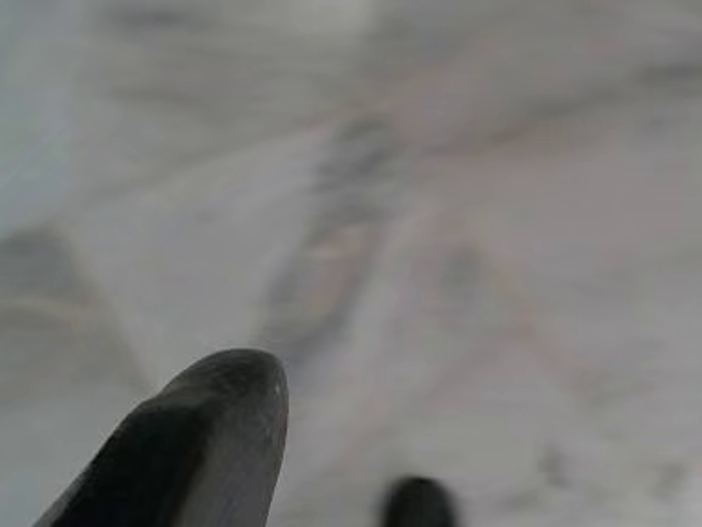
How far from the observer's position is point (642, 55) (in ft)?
2.474

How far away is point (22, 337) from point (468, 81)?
1.705 feet

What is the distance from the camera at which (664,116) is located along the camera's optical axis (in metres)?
0.734

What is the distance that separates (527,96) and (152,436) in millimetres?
725

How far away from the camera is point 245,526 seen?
87 mm

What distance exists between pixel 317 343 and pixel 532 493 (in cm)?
23.3

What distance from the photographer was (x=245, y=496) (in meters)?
0.085

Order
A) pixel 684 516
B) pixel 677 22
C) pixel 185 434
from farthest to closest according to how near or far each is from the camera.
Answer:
1. pixel 677 22
2. pixel 684 516
3. pixel 185 434

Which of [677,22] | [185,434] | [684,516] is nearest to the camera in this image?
[185,434]

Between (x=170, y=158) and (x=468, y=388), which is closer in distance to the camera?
(x=468, y=388)

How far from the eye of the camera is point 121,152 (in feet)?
2.632

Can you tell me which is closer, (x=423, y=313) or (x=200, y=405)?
(x=200, y=405)

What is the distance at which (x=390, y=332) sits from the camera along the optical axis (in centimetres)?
66.7

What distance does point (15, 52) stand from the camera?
85.7 cm

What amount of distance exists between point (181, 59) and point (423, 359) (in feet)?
1.358

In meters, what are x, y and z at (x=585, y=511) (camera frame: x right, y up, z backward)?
(0.200, -0.211, -0.606)

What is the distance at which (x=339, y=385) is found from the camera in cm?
66.5

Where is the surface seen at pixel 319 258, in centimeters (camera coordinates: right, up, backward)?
(-3.0, 0.4, -70.0)

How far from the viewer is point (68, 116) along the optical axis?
826mm

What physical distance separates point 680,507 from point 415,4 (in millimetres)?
555

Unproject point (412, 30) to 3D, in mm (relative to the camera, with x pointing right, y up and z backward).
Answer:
(64, 239, -780)

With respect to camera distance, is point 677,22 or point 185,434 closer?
point 185,434

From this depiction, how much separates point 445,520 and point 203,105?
48.0 centimetres
